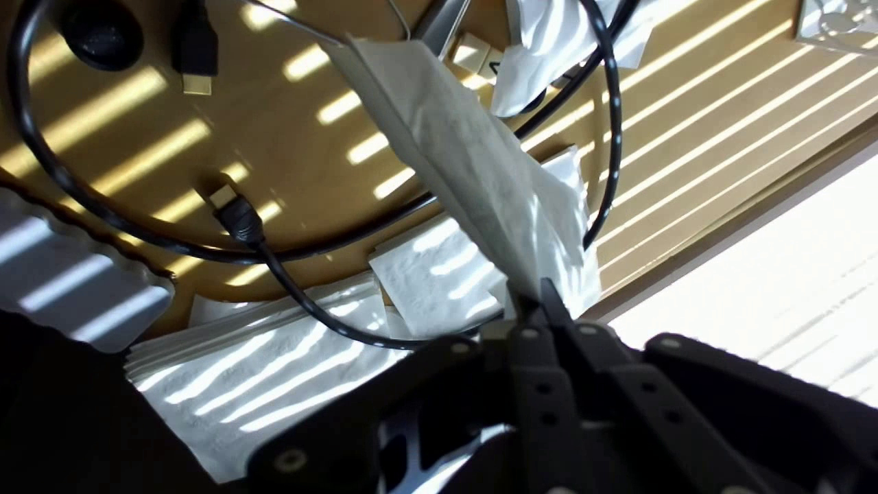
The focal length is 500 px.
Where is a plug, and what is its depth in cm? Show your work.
Pixel: (196, 43)
Edge pixels: (173, 47), (217, 47)
Span in pixels = 217 - 173 = 44 px
Physical span ~ 2.0 cm
Depth = focal length * physical span / span in pixels = 500 * 2.0 / 44 = 22.7 cm
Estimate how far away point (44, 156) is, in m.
0.24
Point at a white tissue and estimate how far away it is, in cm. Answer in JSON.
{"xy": [556, 35], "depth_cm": 28.5}
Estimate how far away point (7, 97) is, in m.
0.23
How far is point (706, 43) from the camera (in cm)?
35.5
